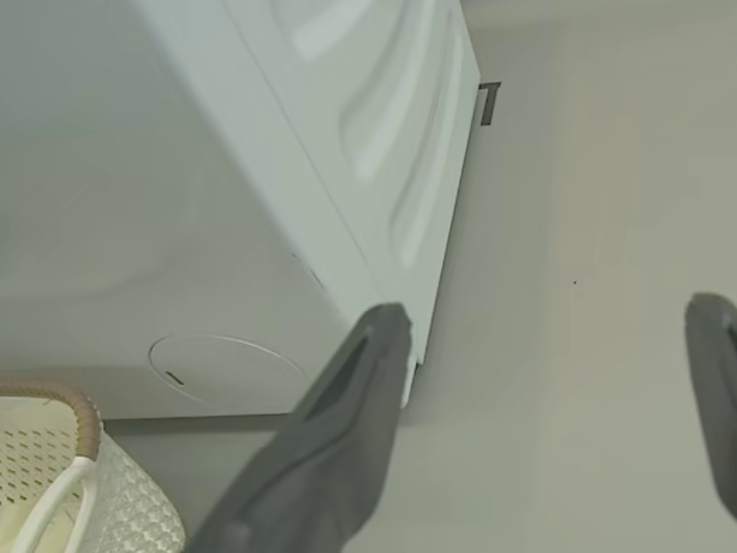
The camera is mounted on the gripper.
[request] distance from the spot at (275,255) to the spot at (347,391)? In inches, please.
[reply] Approximately 12.3 in.
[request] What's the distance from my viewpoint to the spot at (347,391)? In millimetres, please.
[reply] Roughly 97 mm.
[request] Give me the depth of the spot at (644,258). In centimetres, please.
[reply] Roughly 56.8 cm from the viewpoint.
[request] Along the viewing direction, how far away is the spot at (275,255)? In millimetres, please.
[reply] 406 mm, roughly.
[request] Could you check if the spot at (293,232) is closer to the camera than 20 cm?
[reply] no
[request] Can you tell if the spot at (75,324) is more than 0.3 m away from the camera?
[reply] yes
